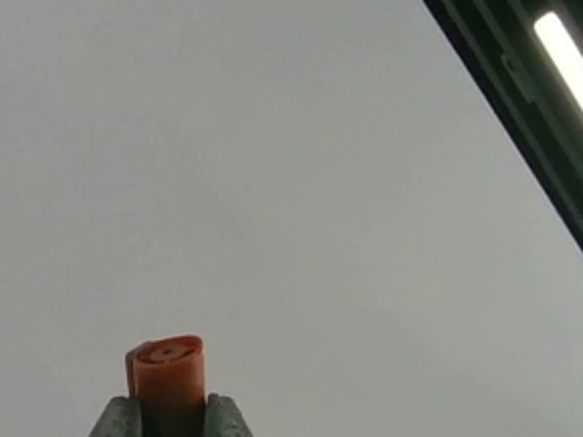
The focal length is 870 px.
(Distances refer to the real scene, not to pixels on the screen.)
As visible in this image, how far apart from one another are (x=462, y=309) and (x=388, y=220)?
0.103m

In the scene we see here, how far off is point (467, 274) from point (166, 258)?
0.267m

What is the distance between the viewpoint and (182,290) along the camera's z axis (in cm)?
73.5

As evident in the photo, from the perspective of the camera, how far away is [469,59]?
111.26 inches

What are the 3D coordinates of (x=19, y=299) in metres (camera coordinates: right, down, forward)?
(-0.227, 0.067, 0.703)

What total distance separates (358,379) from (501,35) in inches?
82.33

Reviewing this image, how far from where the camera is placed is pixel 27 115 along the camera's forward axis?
2.383 feet

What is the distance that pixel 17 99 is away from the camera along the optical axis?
72.7 centimetres

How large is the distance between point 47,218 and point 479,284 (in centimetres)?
38.2

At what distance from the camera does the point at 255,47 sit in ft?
2.560

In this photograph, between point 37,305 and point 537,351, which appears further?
point 537,351

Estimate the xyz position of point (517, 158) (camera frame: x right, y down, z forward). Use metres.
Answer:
(0.198, -0.052, 0.819)

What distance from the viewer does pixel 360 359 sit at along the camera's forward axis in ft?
2.500

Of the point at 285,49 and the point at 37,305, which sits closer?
the point at 37,305

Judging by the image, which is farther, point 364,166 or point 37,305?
point 364,166

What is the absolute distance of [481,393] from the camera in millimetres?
783

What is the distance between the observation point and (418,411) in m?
0.768

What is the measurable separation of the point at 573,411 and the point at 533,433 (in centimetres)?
4.3

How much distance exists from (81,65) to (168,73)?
74 millimetres

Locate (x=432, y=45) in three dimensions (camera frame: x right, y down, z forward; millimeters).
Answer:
(122, -152, 819)

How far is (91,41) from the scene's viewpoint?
2.455 feet
